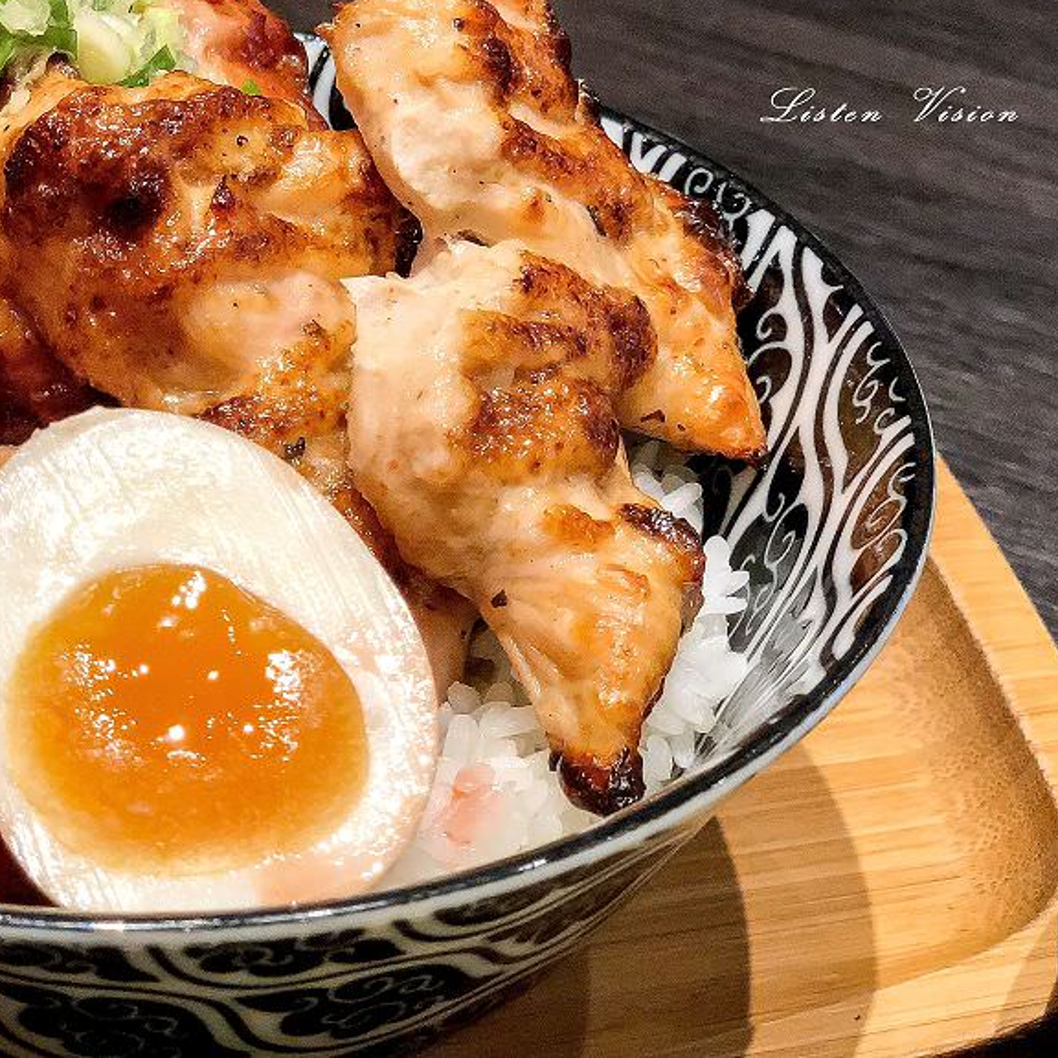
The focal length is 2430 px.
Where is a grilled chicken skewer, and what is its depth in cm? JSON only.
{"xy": [518, 322], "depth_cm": 25.5}
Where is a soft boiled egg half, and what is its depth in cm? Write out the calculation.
Location: (184, 673)
Endpoints: (26, 445), (338, 893)
Size in the image = √((338 − 26)² + (893 − 445)²) = 546 px
Real size ≈ 5.4 cm
Distance from the camera = focal length × real size ÷ size in the image = 2430 × 5.4 ÷ 546 = 24.0 cm
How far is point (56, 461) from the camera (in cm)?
25.0
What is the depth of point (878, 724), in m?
0.30
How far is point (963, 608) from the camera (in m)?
0.31
